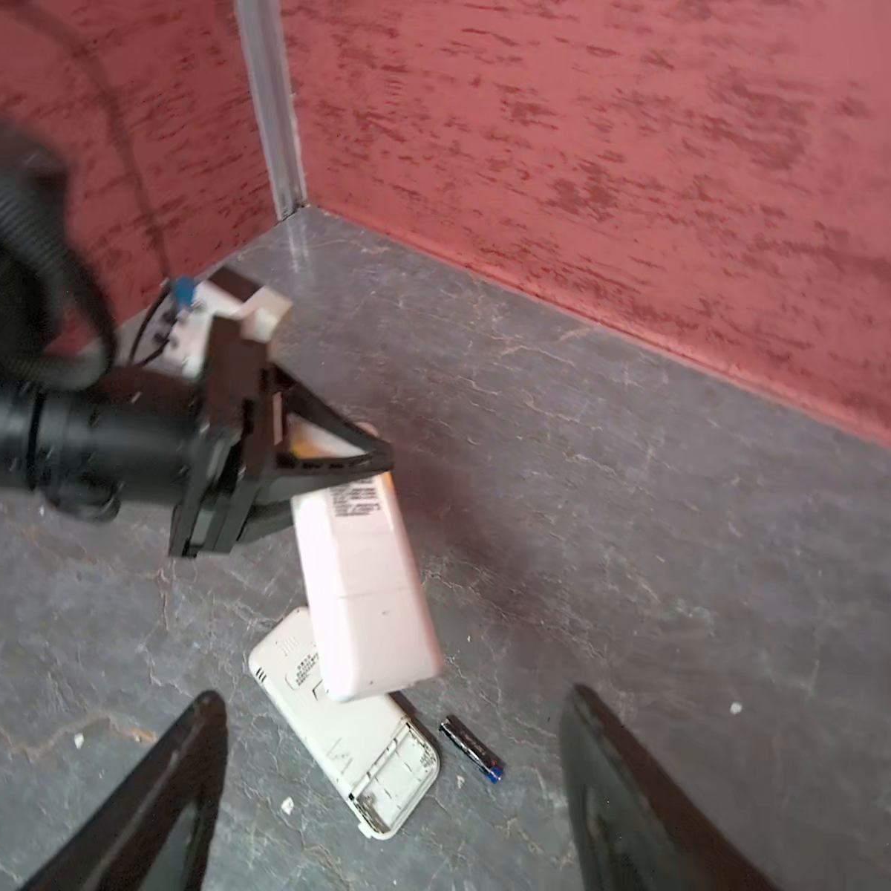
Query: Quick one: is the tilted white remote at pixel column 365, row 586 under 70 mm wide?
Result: yes
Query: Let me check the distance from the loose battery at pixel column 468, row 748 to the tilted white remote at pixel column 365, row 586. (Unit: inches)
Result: approx. 6.1 in
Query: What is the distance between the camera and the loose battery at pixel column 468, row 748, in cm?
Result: approx. 30.2 cm
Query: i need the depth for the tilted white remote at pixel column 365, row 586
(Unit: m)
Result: approx. 0.218 m
